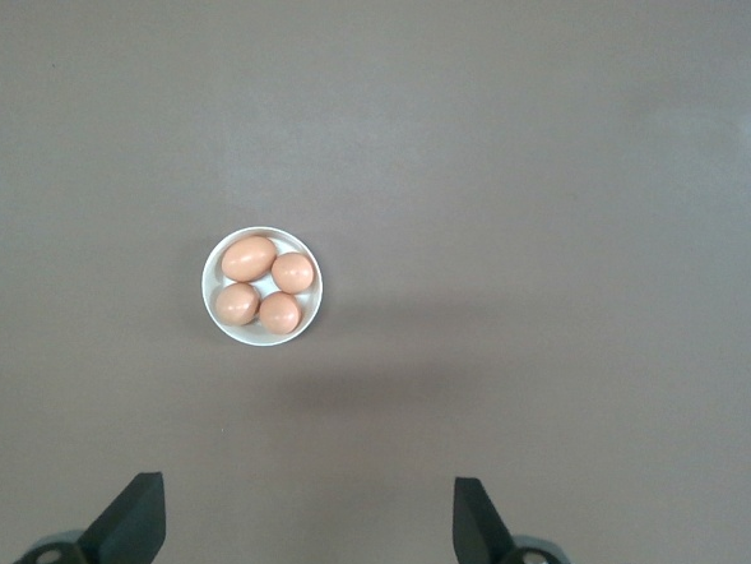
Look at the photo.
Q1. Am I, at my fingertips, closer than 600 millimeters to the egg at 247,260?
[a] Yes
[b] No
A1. [a] Yes

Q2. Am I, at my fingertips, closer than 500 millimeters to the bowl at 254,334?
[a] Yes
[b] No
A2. [a] Yes

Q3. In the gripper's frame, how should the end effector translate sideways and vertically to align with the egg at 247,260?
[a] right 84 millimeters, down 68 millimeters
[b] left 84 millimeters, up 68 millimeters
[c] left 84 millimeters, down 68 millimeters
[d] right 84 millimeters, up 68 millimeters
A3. [b] left 84 millimeters, up 68 millimeters

